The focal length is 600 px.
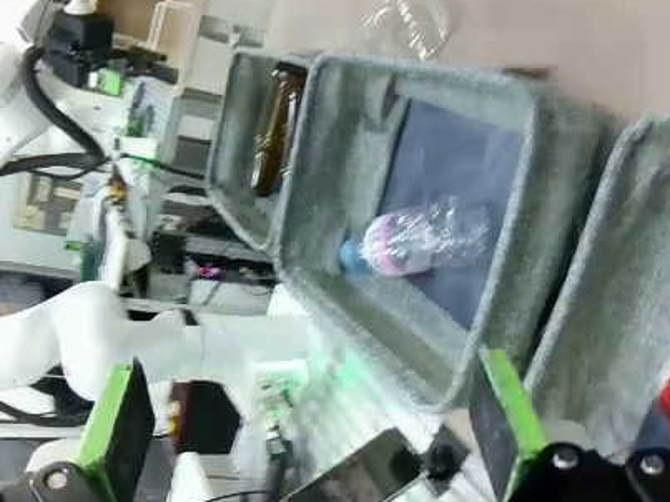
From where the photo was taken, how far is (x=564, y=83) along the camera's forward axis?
0.417m

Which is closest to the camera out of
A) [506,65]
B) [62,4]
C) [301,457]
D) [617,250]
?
[617,250]

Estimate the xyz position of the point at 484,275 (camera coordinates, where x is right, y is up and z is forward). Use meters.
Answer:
(0.118, -0.020, 0.467)

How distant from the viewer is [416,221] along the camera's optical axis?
0.480 meters

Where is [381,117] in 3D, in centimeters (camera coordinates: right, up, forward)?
(4.7, 13.2, 58.8)

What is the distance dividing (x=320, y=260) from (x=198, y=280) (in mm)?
2062

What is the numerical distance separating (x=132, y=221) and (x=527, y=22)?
88.13 inches

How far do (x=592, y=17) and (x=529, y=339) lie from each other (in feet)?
0.773

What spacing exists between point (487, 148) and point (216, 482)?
107.4cm

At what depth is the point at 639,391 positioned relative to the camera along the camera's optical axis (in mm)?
329

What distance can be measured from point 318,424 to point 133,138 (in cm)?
164.9

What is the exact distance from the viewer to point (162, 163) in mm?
2136

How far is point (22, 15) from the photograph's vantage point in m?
0.650

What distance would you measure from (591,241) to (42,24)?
0.690 m

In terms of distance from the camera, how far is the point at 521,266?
0.349m

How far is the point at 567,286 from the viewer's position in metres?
0.302

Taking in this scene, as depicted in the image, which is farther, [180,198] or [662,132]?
[180,198]

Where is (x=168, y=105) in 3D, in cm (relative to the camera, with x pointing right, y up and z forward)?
(-60.5, 52.9, 210.0)

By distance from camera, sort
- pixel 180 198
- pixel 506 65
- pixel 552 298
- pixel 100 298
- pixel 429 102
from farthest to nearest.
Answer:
1. pixel 180 198
2. pixel 100 298
3. pixel 429 102
4. pixel 506 65
5. pixel 552 298

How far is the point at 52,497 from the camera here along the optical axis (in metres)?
0.086

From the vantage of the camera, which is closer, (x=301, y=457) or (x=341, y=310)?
(x=341, y=310)

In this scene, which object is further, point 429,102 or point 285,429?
point 285,429

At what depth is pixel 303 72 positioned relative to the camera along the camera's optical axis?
0.771 m
